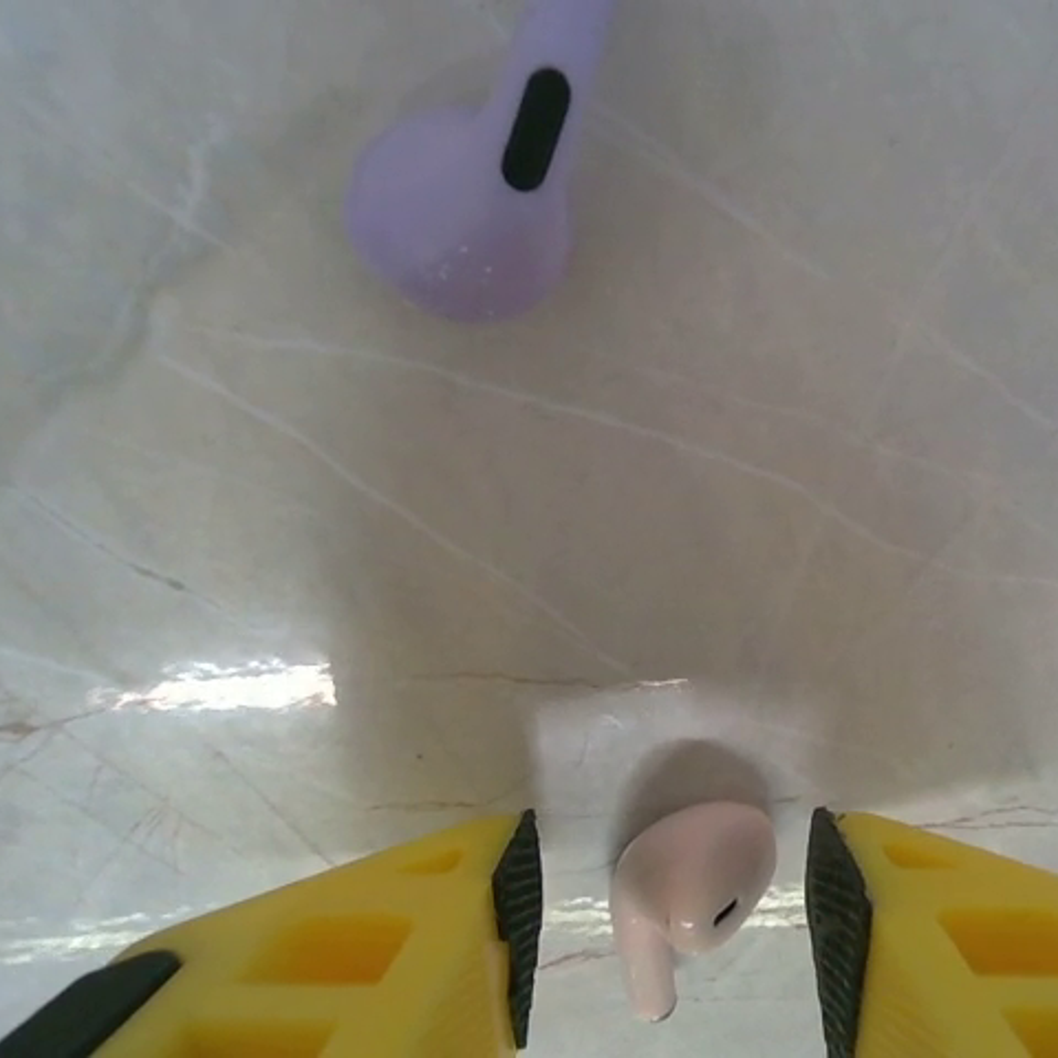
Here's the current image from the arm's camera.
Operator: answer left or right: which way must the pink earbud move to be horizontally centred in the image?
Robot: Left.
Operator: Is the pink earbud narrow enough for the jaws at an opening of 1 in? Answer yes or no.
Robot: Yes.
